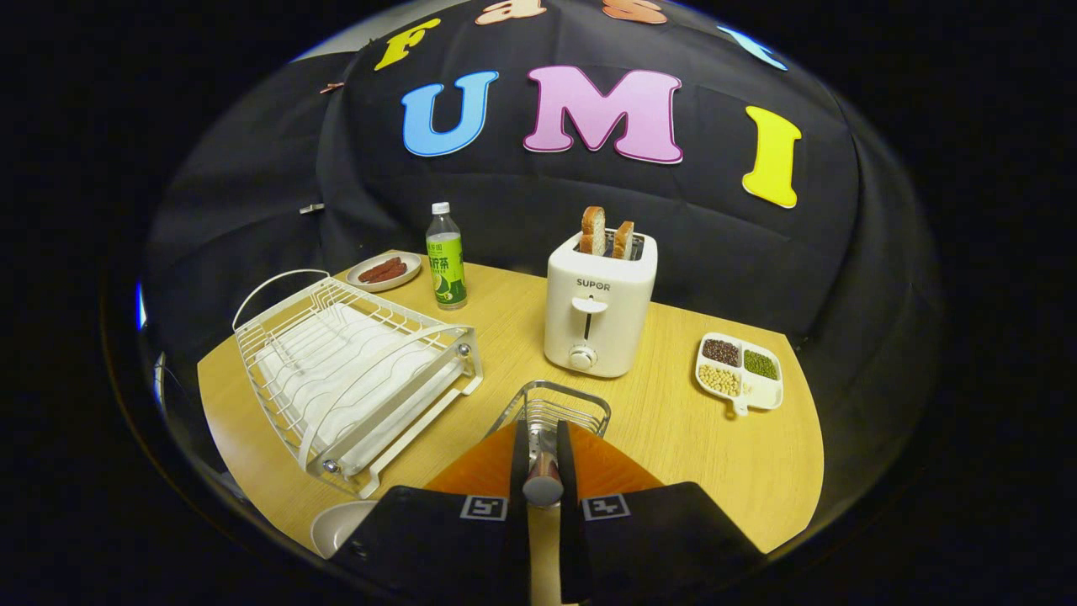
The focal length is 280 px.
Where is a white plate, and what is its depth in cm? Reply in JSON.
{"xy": [409, 259], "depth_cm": 65.9}
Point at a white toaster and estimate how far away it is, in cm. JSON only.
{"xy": [600, 287], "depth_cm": 27.5}
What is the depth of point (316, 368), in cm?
30.9
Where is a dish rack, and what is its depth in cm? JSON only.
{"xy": [353, 360], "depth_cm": 33.6}
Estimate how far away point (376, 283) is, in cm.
51.1
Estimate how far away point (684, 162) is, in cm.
44.3
